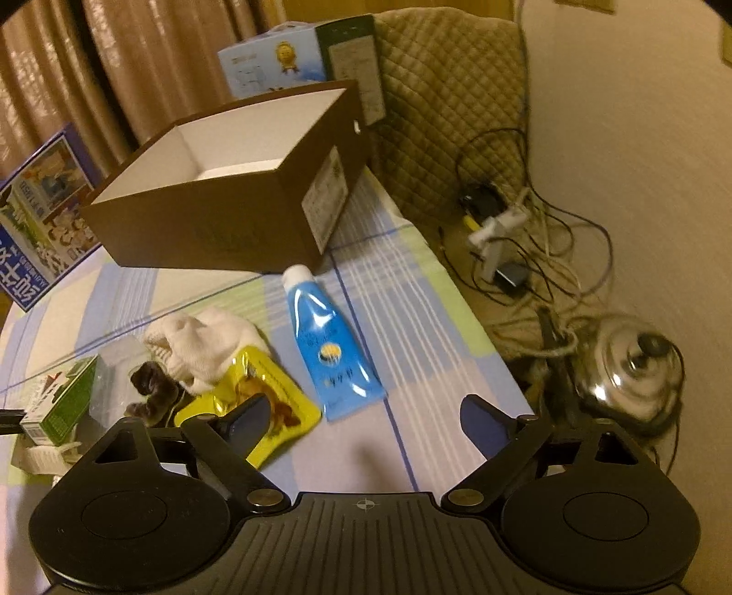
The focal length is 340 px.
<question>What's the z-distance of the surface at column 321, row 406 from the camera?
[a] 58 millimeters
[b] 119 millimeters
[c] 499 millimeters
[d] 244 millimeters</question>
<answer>[d]</answer>
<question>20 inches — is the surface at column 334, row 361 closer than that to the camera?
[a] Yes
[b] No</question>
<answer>[a]</answer>
